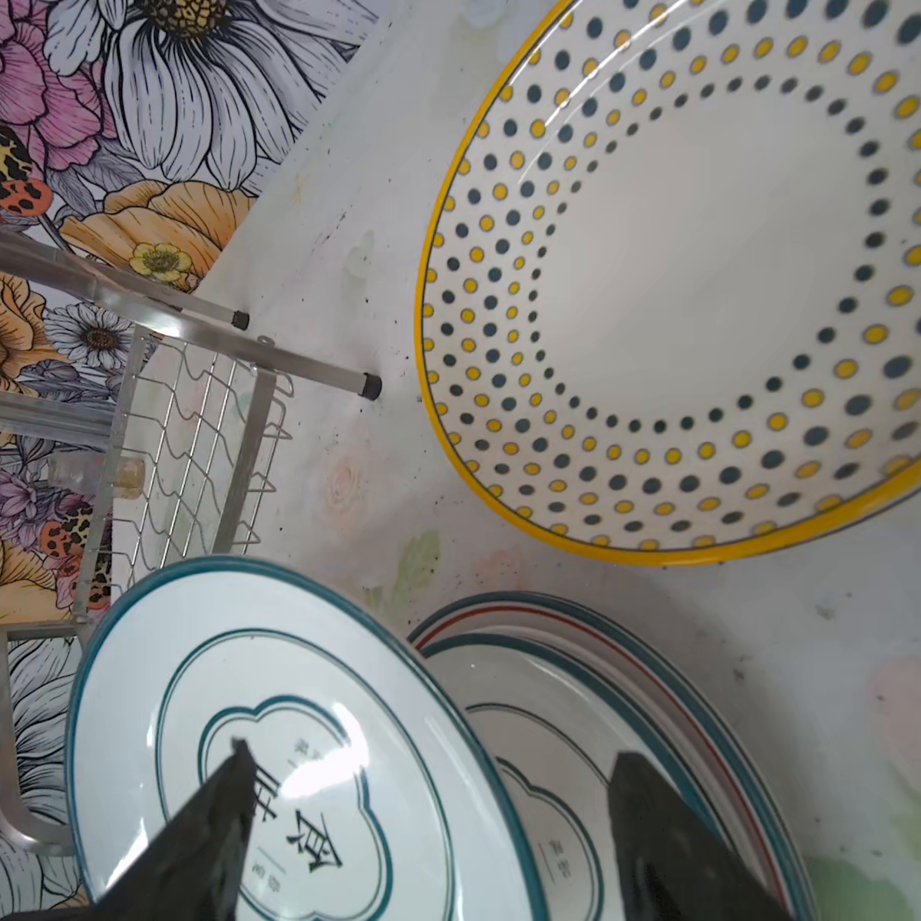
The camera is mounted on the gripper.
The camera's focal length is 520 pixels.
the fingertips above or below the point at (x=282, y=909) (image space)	Above.
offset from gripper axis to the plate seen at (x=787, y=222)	0.12 m right, then 0.08 m up.
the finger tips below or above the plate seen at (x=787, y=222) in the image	Below.
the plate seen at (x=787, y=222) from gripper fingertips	0.20 m.
